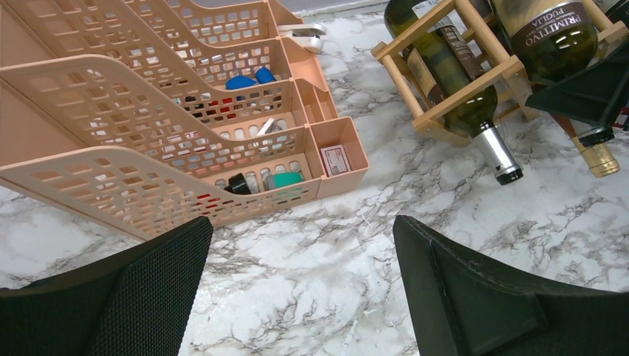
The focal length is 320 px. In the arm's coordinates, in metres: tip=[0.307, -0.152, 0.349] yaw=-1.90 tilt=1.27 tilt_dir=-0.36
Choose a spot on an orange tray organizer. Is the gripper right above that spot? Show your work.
Orange tray organizer: pixel (136, 183)
Spot straight below the gripper: (286, 285)
Gap right in the image ≈ -0.138 m
Gap up in the image ≈ 0.066 m
Image right, in the arm's axes = (cos(yaw), sin(yaw)) = (cos(-1.90), sin(-1.90)) = (-0.323, -0.946)
Image up, in the arm's axes = (-sin(yaw), cos(yaw)) = (0.946, -0.323)
Move = gap right × image right + gap up × image up = -0.138 × (-0.323, -0.946) + 0.066 × (0.946, -0.323) = (0.107, 0.109) m
Goal = tip + move = (0.307, -0.152) + (0.107, 0.109) = (0.414, -0.043) m
Distance to move = √(0.107² + 0.109²) = 0.153 m
Lined up (within 0.02 m)? 0.153 ≥ 0.02, so no
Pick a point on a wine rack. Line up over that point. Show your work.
Wine rack: pixel (507, 73)
Spot straight below the gripper: (286, 285)
Gap right in the image ≈ 0.219 m
Gap up in the image ≈ 0.191 m
Image right, in the arm's axes = (cos(yaw), sin(yaw)) = (cos(-1.90), sin(-1.90)) = (-0.323, -0.946)
Image up, in the arm's axes = (-sin(yaw), cos(yaw)) = (0.946, -0.323)
Move = gap right × image right + gap up × image up = 0.219 × (-0.323, -0.946) + 0.191 × (0.946, -0.323) = (0.110, -0.269) m
Goal = tip + move = (0.307, -0.152) + (0.110, -0.269) = (0.417, -0.421) m
Distance to move = √(0.110² + (-0.269)²) = 0.291 m
Lined up before the move (within 0.02 m)? 0.291 ≥ 0.02, so no
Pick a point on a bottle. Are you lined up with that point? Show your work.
Bottle: pixel (449, 70)
Spot straight below the gripper: (286, 285)
Gap right in the image ≈ 0.186 m
Gap up in the image ≈ 0.237 m
Image right, in the arm's axes = (cos(yaw), sin(yaw)) = (cos(-1.90), sin(-1.90)) = (-0.323, -0.946)
Image up, in the arm's axes = (-sin(yaw), cos(yaw)) = (0.946, -0.323)
Move = gap right × image right + gap up × image up = 0.186 × (-0.323, -0.946) + 0.237 × (0.946, -0.323) = (0.164, -0.253) m
Goal = tip + move = (0.307, -0.152) + (0.164, -0.253) = (0.471, -0.405) m
Distance to move = √(0.164² + (-0.253)²) = 0.302 m
Lined up (within 0.02 m)? 0.302 ≥ 0.02, so no
